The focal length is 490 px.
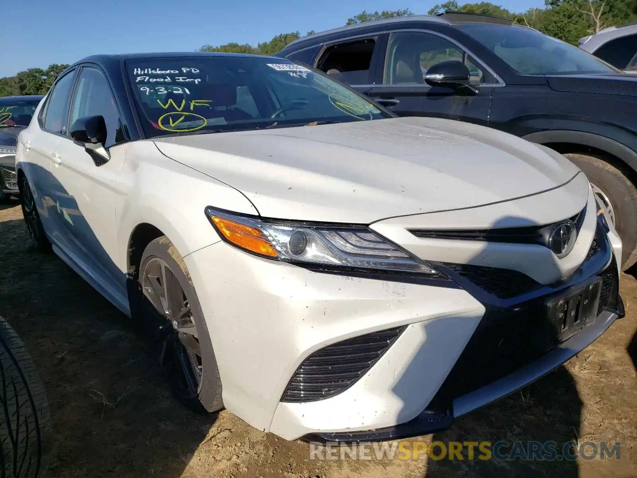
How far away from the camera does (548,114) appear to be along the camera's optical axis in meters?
3.01

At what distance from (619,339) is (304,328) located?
1.96 meters

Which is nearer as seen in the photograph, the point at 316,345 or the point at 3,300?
the point at 316,345

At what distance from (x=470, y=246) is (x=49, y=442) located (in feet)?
4.80

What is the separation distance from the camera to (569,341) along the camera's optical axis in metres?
1.81

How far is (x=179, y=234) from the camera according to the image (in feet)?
5.65

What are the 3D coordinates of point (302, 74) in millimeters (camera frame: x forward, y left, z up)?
(3064, 99, 1033)

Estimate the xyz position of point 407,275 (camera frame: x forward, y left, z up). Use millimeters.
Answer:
(1448, -265, -108)

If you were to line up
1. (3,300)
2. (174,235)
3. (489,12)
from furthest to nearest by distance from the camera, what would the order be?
1. (489,12)
2. (3,300)
3. (174,235)

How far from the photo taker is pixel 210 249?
1609 millimetres

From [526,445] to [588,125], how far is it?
6.29 ft

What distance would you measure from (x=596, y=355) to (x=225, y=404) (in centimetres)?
183

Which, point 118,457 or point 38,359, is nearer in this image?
point 118,457

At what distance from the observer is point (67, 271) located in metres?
3.91

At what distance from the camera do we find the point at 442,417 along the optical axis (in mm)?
1492

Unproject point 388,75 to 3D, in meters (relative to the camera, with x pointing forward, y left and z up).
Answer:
(4.07, -0.59, 1.37)

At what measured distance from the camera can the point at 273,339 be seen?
1476mm

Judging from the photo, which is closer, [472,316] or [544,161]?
[472,316]

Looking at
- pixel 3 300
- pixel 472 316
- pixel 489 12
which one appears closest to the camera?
pixel 472 316

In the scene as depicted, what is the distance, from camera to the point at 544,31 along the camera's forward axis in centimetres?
2908

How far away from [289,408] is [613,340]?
192 cm

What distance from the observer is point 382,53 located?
162 inches

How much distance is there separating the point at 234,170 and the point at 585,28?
1359 inches
